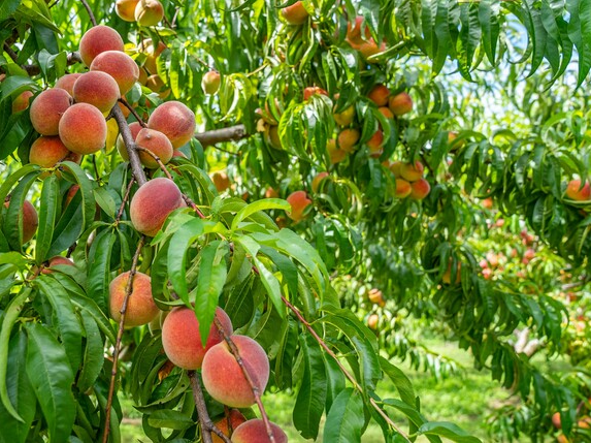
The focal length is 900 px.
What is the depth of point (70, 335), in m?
0.827
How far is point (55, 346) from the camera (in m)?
0.805
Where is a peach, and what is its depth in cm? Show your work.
Position in the image: (233, 375)
Endpoints: (234, 433), (250, 338)
Size in the image = sqrt((250 - 234)^2 + (433 - 338)^2) = 96 px
True size: about 9.0 cm
Depth = focal length * true size / size in the image = 900 * 9.0 / 96 = 84.4 cm
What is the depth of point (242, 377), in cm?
83.1
